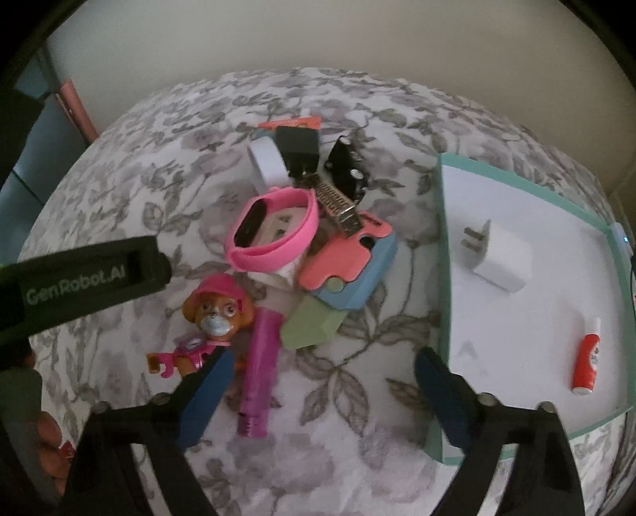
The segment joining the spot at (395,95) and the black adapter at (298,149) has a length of 23.9 cm.
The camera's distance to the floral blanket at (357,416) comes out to 13.0 cm.
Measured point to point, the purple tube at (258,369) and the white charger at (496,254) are 17.1 cm apart.
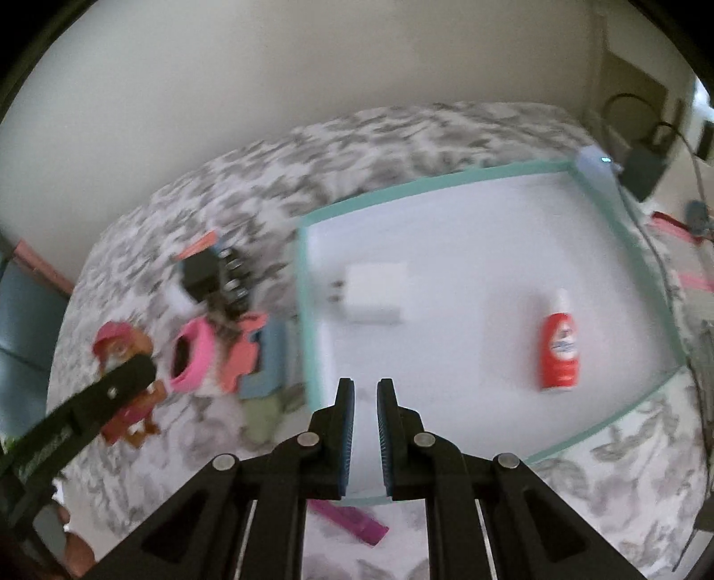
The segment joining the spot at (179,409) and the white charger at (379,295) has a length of 22.9 cm.
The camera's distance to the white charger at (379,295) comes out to 18.7 cm.
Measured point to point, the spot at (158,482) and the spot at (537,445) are 35.4 cm apart.
